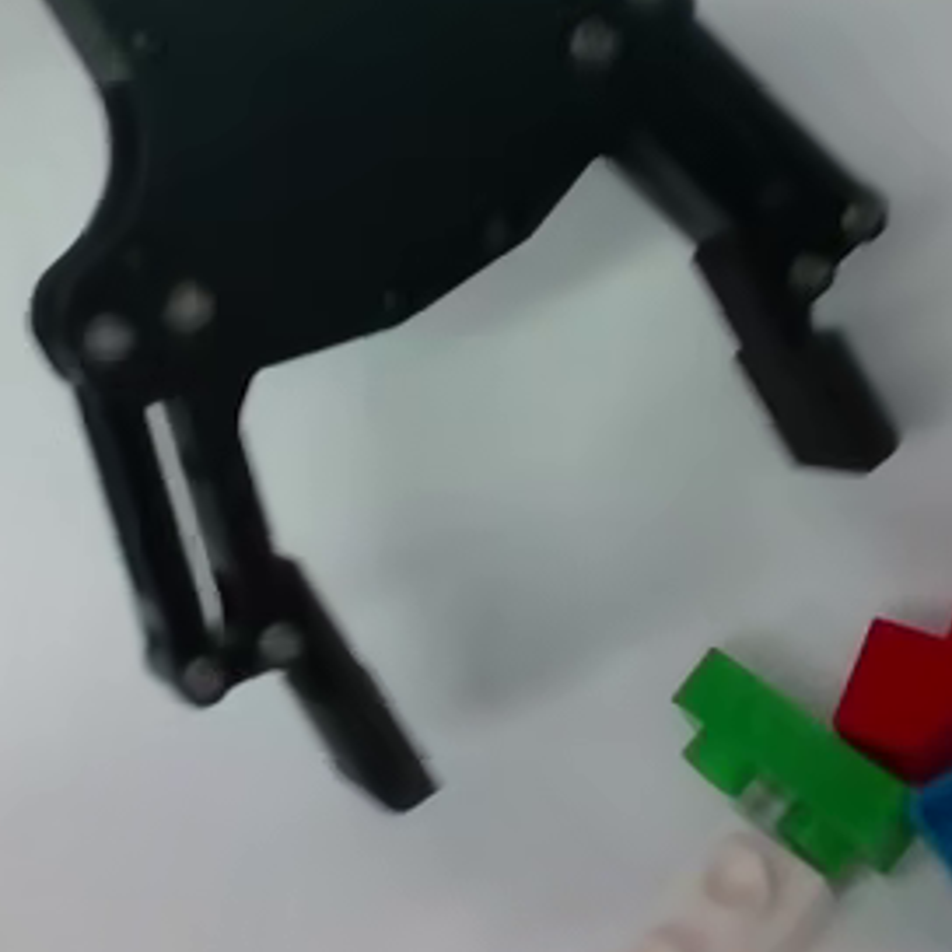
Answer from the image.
Input: The length of the green block is what?
Output: 0.034 meters
Input: Give your best guess for how wide the green block is.
Output: 0.016 meters
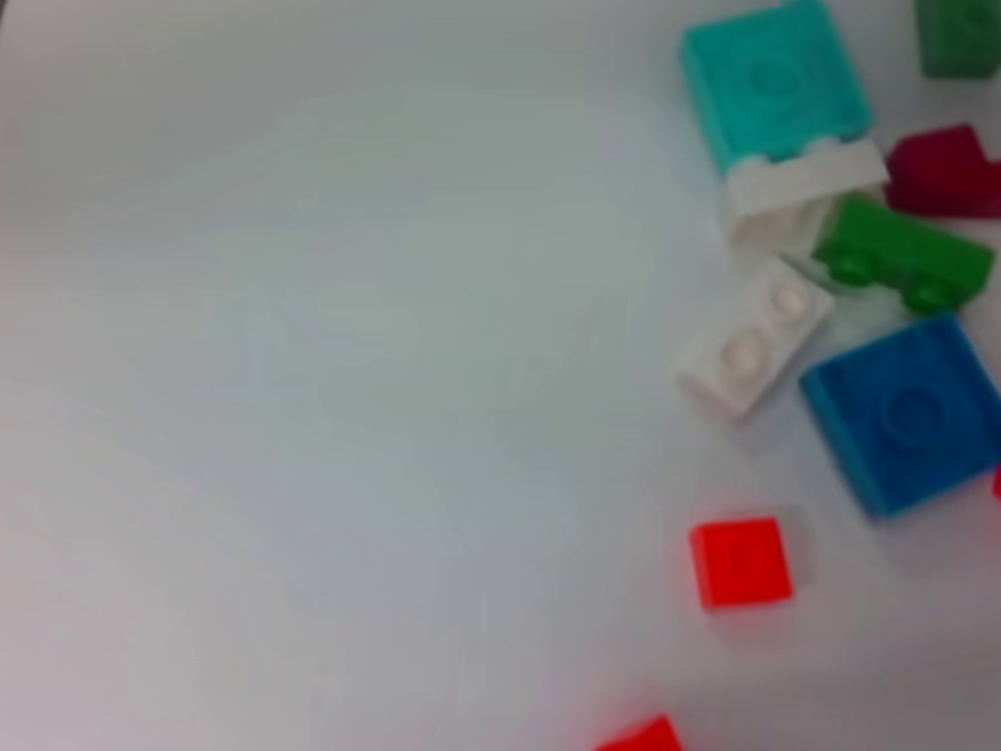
Input: Give your best guess for how wide the teal block near (773, 78) is.
Output: 0.033 meters
